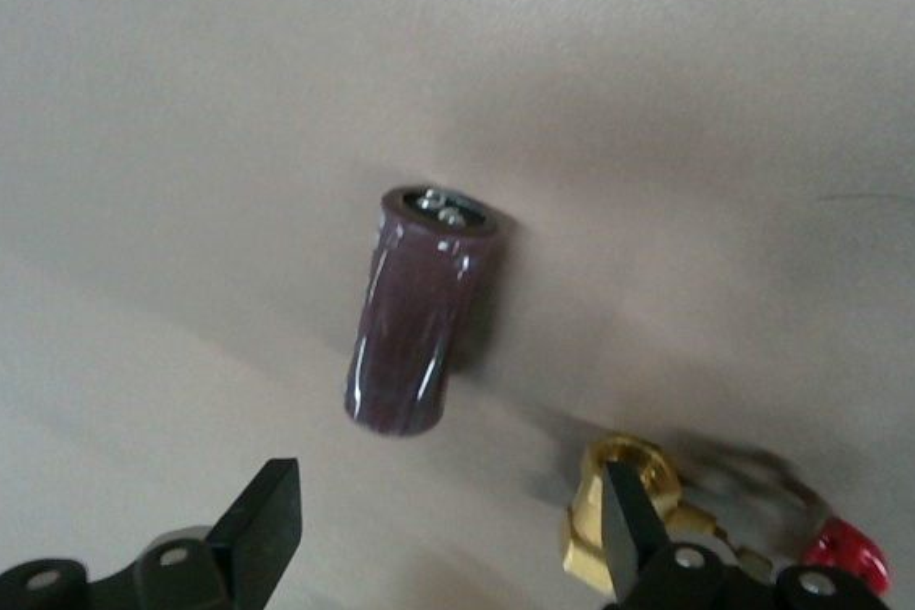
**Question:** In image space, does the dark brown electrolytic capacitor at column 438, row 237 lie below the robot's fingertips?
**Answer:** No.

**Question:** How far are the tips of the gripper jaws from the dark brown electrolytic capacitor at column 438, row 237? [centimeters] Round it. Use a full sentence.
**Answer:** The separation between the fingertips and the dark brown electrolytic capacitor at column 438, row 237 measures 7 cm.

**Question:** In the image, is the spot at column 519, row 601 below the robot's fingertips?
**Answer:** Yes.

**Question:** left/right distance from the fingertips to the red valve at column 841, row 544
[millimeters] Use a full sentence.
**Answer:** Laterally, the red valve at column 841, row 544 lies away from the gripper tips by 92 mm right.

